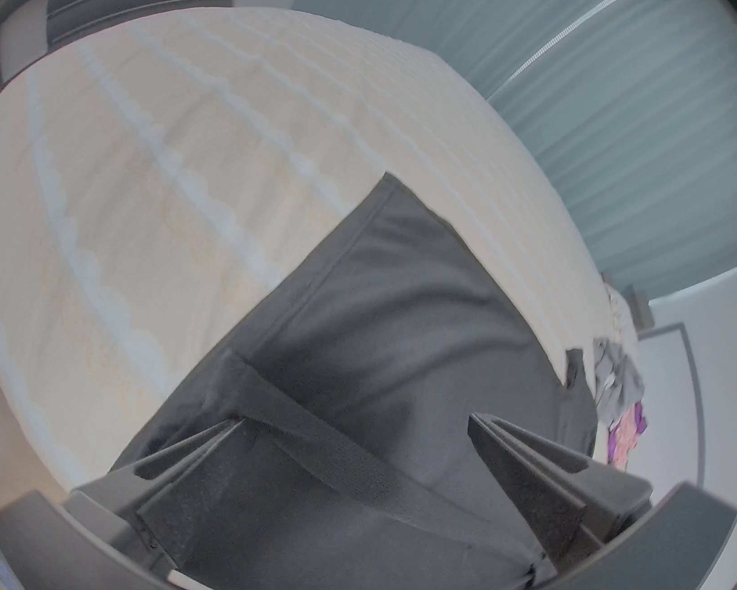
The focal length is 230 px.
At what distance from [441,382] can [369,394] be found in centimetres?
5.9

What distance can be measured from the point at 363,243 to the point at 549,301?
1.168ft

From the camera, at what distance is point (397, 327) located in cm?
14.9

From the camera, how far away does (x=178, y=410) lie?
0.08 m

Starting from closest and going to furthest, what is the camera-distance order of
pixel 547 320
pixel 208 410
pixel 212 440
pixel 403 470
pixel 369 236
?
pixel 212 440 < pixel 208 410 < pixel 403 470 < pixel 369 236 < pixel 547 320

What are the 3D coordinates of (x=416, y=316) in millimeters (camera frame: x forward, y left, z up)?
(160, -33, -15)

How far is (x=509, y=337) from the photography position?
0.22 meters

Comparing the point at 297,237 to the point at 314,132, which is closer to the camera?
the point at 297,237

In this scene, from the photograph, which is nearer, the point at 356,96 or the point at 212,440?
the point at 212,440

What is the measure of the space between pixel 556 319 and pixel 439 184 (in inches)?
11.70

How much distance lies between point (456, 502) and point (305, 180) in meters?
0.26

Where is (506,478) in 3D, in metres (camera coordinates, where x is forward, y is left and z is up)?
(0.061, -0.049, -0.063)

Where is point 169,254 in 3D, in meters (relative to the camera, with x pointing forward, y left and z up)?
(0.099, 0.105, 0.022)

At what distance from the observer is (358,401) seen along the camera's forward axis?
120 mm

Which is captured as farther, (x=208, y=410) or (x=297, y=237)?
(x=297, y=237)

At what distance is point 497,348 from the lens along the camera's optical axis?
7.91 inches

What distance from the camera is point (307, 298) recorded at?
0.13m

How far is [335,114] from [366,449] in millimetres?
283

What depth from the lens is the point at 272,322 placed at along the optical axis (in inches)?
4.43

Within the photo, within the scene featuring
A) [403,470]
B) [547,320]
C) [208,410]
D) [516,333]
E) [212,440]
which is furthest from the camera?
[547,320]

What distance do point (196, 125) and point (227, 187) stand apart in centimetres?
6.8

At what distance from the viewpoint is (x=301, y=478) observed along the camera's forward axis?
93mm

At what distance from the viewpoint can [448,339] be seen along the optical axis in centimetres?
17.0
